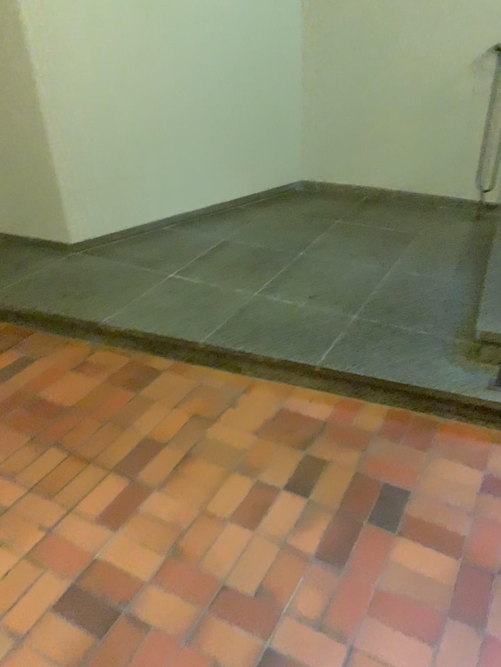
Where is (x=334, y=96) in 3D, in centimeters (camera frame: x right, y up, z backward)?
(60, 164, -397)

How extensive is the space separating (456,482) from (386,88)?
111 inches

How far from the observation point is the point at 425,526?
1.81 metres

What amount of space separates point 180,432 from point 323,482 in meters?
0.62

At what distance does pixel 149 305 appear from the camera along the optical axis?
2.84m

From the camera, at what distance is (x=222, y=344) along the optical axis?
8.30ft

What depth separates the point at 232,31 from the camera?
357 centimetres

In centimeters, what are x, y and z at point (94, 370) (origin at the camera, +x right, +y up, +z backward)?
(-74, -21, -264)

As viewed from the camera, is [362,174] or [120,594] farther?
[362,174]

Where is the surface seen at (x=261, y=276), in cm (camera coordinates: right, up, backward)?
(6, 28, -308)

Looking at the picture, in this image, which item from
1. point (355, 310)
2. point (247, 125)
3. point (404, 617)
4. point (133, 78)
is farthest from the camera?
point (247, 125)

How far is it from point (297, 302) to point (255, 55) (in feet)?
6.41

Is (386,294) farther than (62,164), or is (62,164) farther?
(62,164)

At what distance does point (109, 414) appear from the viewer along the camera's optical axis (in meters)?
2.37

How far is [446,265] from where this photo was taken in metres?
3.12

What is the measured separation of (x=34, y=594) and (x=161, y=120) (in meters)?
2.79

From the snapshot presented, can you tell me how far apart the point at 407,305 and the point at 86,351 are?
1.61m

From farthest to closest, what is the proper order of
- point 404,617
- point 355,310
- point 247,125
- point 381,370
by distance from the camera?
point 247,125, point 355,310, point 381,370, point 404,617

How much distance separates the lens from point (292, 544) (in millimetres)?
1768

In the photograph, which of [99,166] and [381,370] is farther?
[99,166]

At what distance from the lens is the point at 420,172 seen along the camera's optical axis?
12.9 ft

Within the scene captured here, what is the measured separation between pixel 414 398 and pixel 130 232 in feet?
7.28

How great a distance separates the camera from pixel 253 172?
4.12 metres
